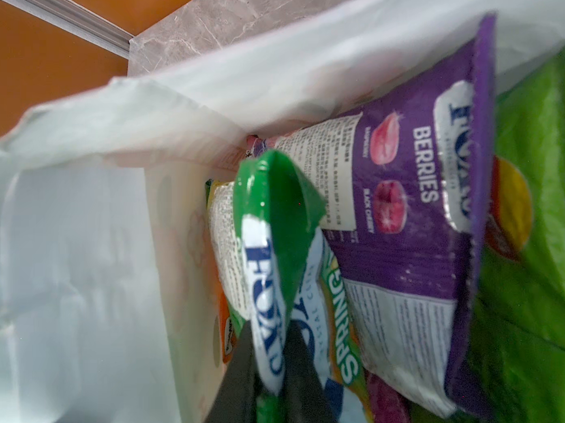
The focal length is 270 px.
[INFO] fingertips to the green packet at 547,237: 86 mm
